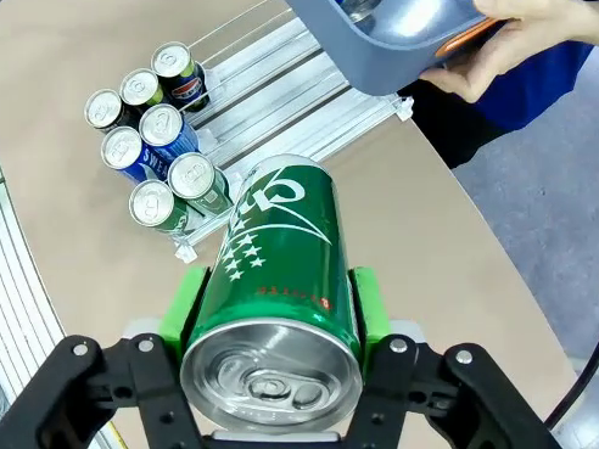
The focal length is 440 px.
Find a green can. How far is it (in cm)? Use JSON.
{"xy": [269, 361], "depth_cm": 10.0}
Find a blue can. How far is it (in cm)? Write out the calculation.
Pixel: (164, 128)
Endpoints: (153, 149), (183, 120)
Apparent span = √((183 - 153)² + (149 - 120)²) = 42 px
True span ≈ 4.7 cm
Distance from the camera = focal length · true span / apparent span = 440 · 4.7 / 42 = 49.2 cm
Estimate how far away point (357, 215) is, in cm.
57.3
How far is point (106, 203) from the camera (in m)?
0.619
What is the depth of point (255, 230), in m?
0.136
